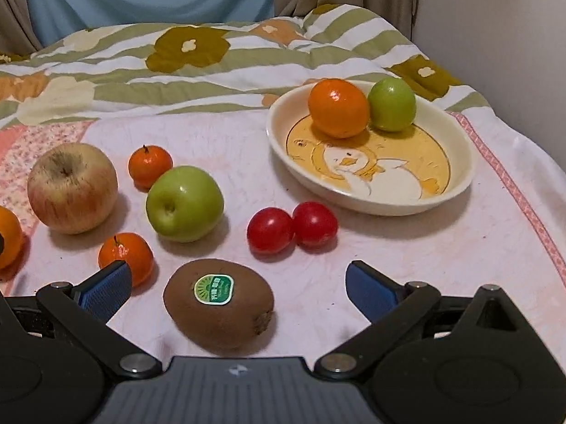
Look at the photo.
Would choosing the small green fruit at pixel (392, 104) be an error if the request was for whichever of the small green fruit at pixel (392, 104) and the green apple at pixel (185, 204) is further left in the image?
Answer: yes
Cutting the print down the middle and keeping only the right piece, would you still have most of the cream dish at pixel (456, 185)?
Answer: yes
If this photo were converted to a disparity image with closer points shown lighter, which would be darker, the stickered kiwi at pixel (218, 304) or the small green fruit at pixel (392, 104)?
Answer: the small green fruit
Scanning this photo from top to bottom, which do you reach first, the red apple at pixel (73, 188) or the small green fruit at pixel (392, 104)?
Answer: the small green fruit
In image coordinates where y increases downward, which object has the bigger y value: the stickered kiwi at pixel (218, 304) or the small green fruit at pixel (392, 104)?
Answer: the stickered kiwi
